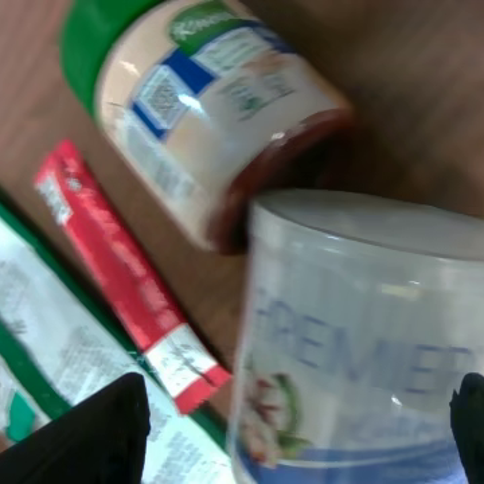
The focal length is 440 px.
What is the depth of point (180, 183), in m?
0.122
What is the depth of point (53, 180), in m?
0.233
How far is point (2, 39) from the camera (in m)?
0.247
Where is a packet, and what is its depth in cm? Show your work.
Pixel: (192, 375)
Edges: (104, 292), (147, 262)
Size in pixels = √((147 - 104)² + (292 - 262)²) = 52 px
Physical size ≈ 2.6 cm
Depth = focal length × physical size / size in pixels = 440 × 2.6 / 52 = 22.0 cm
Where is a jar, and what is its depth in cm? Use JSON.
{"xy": [213, 108], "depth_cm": 11.2}
